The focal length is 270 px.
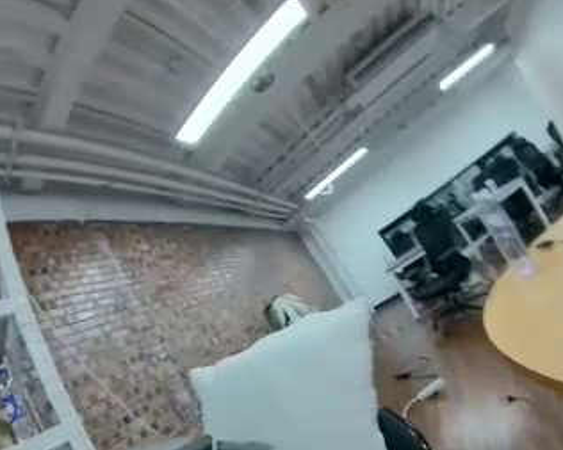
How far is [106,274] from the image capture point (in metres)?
1.615

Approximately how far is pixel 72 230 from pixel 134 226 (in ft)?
2.037

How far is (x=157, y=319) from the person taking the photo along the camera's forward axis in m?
1.710

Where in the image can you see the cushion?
(301, 379)

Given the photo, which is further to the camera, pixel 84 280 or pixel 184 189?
pixel 184 189

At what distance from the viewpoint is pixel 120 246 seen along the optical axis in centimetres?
191.1

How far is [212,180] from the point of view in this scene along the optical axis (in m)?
2.996

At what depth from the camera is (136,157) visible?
79.06 inches

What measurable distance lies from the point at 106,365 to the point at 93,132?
6.235ft

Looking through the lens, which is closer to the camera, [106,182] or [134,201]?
[106,182]

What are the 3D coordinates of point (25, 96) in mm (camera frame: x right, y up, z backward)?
(-1616, 1027, -1333)

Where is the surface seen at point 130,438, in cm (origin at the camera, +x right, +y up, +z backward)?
(-76.3, -111.6, -97.3)

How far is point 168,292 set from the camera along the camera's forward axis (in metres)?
1.990

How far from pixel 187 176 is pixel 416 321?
11.291 ft

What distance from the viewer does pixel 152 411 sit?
1.187 m

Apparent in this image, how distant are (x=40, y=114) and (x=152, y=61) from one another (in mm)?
945

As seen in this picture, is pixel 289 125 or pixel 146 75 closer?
pixel 146 75

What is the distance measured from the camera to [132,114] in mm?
2142
